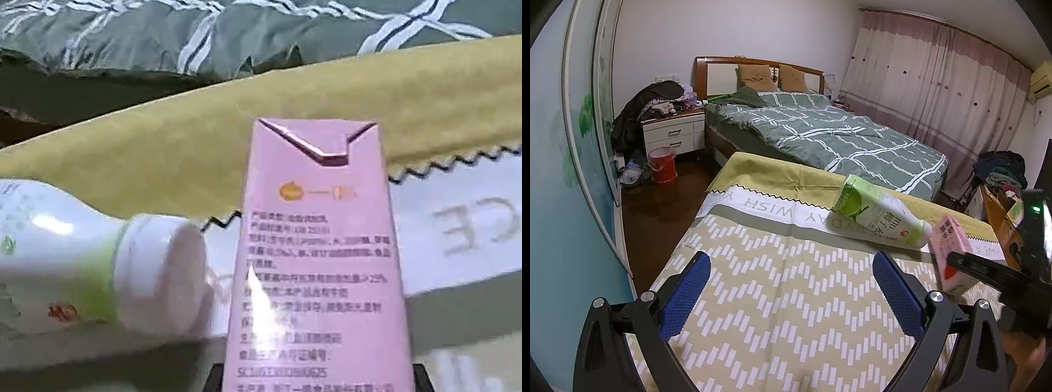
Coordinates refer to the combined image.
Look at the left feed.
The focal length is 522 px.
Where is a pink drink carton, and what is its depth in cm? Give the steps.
Position in the image: (313, 342)
Edges: (227, 345), (408, 332)
Span in pixels = sqrt((408 - 227)^2 + (345 - 332)^2) = 181 px
Real span: about 3.9 cm
Depth = focal length * real span / span in pixels = 522 * 3.9 / 181 = 11.2 cm
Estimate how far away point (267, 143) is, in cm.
15.0
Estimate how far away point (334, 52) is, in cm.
59.8
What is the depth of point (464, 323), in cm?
16.6
